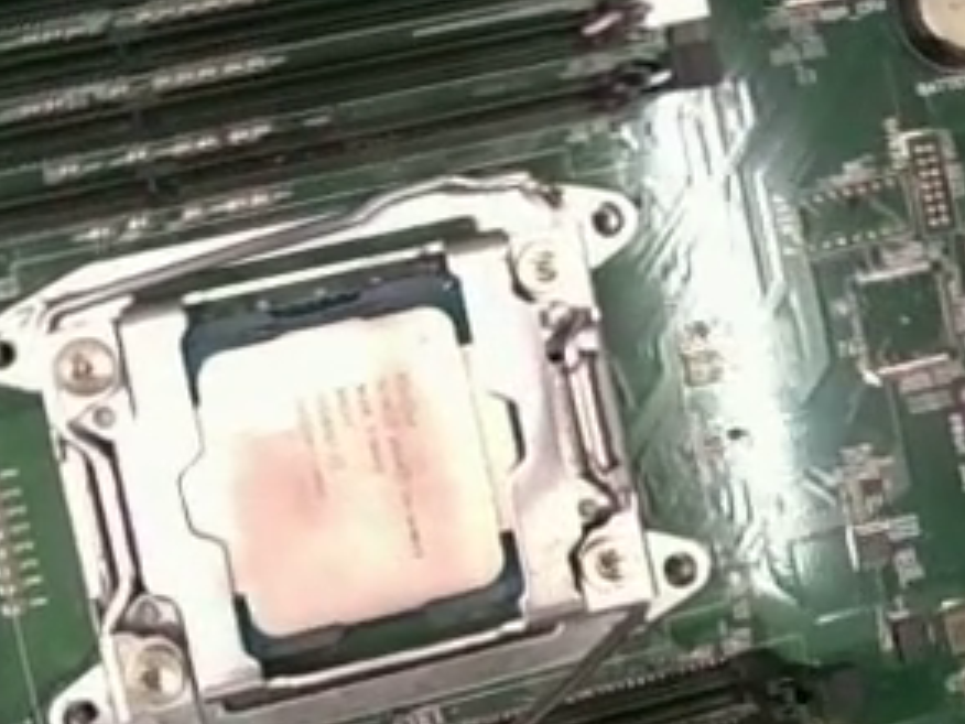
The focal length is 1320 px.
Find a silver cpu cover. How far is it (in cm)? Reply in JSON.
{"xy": [342, 454], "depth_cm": 19.2}
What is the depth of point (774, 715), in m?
0.20
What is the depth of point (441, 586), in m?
0.19
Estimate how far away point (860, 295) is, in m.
0.21
